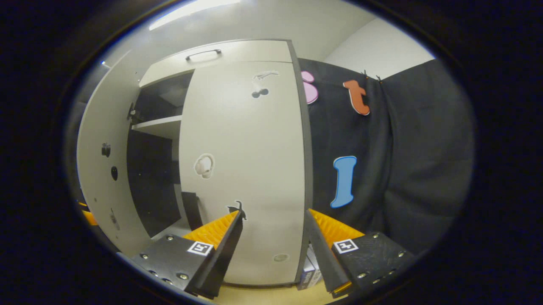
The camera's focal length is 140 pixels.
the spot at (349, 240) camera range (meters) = 0.066
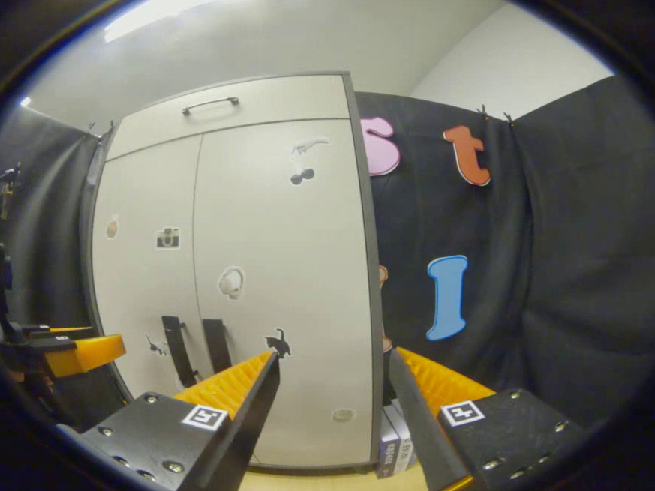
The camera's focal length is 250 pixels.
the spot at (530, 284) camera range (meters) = 0.638
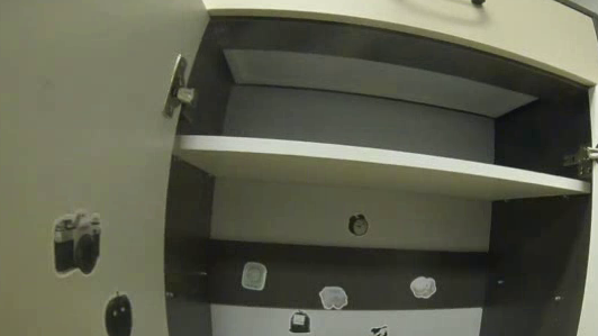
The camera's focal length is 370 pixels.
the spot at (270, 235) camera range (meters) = 0.545
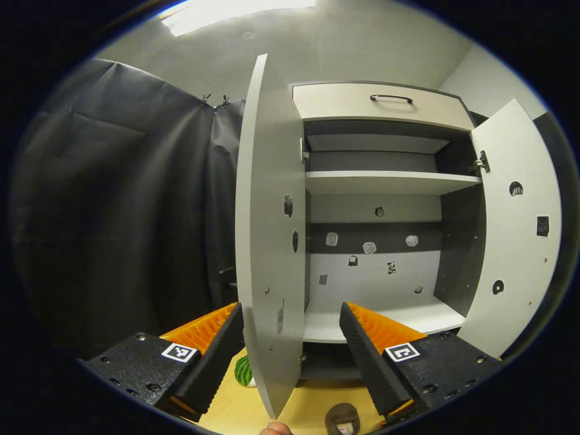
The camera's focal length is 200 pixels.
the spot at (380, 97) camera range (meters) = 0.321
